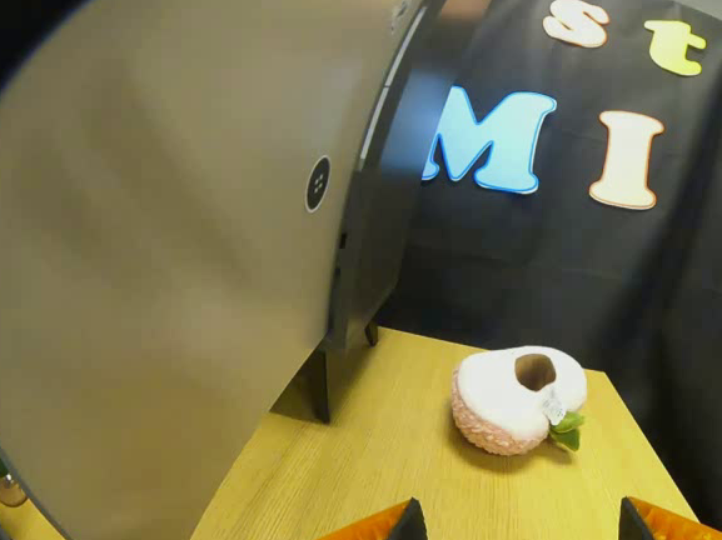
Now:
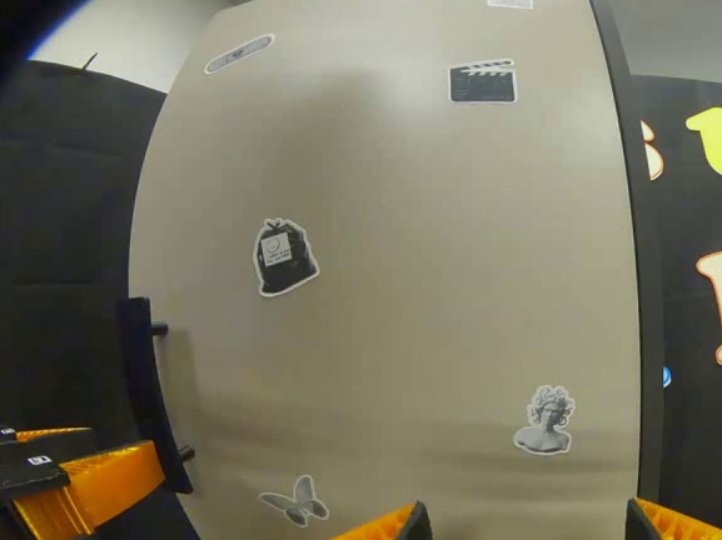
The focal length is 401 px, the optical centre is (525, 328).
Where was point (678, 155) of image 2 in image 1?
[624, 40]
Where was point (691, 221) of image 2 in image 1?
[610, 84]
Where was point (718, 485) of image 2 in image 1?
[560, 315]
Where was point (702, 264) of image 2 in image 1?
[605, 115]
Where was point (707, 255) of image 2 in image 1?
[613, 110]
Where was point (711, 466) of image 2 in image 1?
[554, 293]
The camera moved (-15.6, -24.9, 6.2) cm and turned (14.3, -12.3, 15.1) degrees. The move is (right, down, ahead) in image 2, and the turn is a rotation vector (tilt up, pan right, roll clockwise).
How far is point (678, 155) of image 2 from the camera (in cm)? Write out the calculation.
In image 1: (624, 40)
Lens distortion: too large to triangulate
Depth by eye ≈ 90.8 cm
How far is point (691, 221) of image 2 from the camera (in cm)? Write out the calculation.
In image 1: (610, 84)
Lens distortion: too large to triangulate
Depth by eye ≈ 85.6 cm
